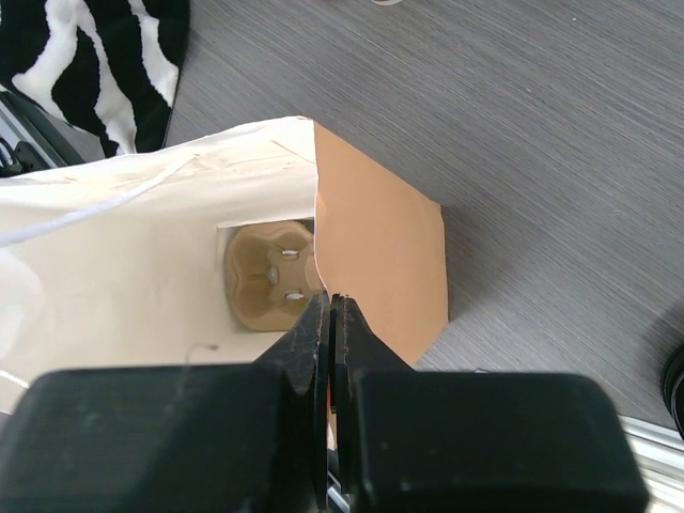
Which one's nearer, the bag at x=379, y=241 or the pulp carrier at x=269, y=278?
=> The bag.
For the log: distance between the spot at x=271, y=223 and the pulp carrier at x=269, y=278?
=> 5.6 centimetres.
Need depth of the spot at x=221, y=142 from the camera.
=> 17.4 centimetres.
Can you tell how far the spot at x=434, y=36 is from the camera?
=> 38.9 centimetres.
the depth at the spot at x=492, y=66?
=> 36.9 centimetres.
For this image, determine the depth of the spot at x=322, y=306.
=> 13.0 centimetres.
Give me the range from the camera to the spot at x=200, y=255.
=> 34.9 centimetres.
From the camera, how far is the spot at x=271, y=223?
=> 37.5 centimetres.
